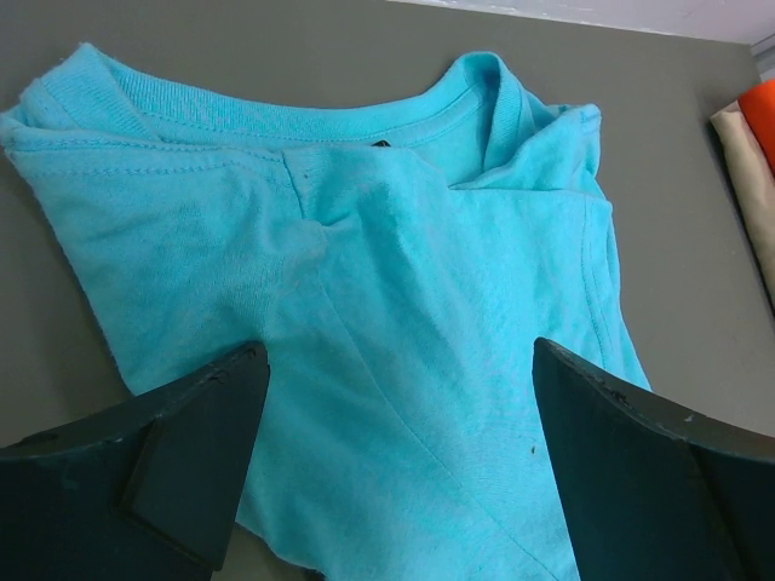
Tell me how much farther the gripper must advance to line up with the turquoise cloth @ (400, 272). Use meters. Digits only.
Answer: 0.034
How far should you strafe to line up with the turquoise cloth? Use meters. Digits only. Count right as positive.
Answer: +0.001
